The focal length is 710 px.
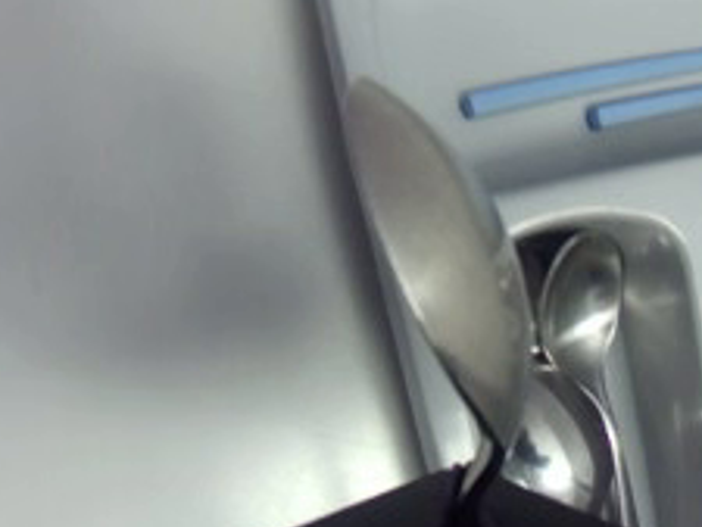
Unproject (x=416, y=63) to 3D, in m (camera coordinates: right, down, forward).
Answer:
(0.016, -0.053, 0.183)

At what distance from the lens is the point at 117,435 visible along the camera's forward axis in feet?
0.562

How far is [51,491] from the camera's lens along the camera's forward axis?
168 mm

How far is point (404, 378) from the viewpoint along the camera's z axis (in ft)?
0.596

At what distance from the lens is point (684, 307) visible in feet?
0.516

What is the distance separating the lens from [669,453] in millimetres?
166

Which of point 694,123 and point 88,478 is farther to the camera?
point 694,123

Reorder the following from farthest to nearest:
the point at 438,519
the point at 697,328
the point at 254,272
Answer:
the point at 254,272 > the point at 697,328 > the point at 438,519

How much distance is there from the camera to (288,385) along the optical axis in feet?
0.585

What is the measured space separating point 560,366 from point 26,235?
0.140 metres

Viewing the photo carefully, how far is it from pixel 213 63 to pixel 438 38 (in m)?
0.060

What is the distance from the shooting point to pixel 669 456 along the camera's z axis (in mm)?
166

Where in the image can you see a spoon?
(432, 235)

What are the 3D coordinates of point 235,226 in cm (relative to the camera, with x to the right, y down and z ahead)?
(-2.9, -0.9, 17.7)

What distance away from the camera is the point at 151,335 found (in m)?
0.173

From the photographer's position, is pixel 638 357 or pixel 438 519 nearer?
pixel 438 519

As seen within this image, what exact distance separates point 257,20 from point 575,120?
9.1 centimetres

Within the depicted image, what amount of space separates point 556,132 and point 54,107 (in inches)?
5.30
